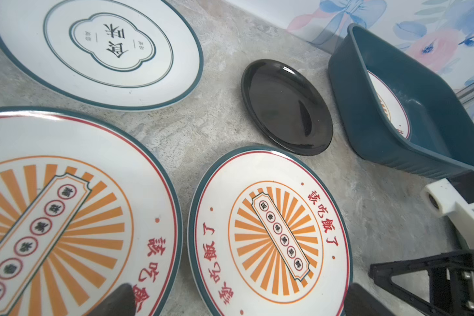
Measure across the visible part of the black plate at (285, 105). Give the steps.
True span ≈ 14.6 cm
Edges: (249, 64), (324, 150)
Span in pixels = √((324 − 249)² + (150 − 64)²) = 114 px
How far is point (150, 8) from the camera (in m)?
0.266
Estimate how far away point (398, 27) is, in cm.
47.8
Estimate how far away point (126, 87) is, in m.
0.216
